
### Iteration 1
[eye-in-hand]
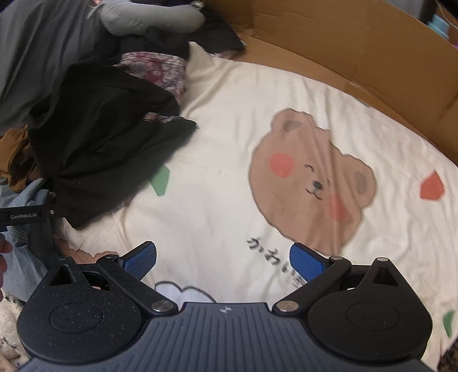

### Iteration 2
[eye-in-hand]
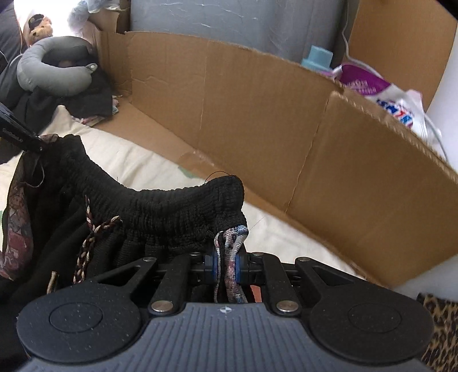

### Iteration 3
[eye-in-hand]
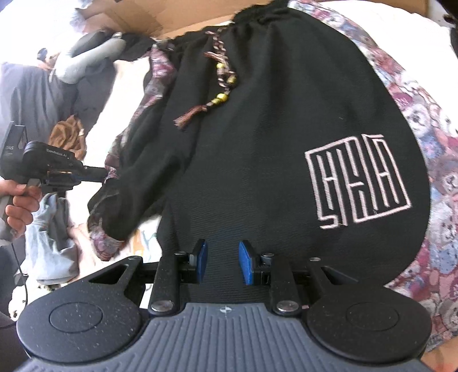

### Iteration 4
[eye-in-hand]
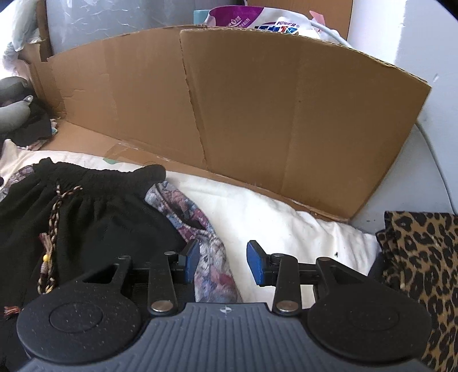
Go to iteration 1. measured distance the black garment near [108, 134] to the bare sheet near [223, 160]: 19.4 centimeters.
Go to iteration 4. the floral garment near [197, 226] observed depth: 22.4 centimeters.
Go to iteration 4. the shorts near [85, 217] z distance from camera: 23.4 centimeters.
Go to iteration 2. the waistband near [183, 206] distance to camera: 14.7 centimeters.
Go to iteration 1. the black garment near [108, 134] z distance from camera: 29.5 centimeters.
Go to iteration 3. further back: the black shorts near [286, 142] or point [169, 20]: Point [169, 20].
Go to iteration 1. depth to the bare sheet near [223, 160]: 29.0 centimeters.
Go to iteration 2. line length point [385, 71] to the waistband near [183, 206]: 51.9 centimeters.
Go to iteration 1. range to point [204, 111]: 32.3 centimeters.
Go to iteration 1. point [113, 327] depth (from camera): 4.2 centimeters.
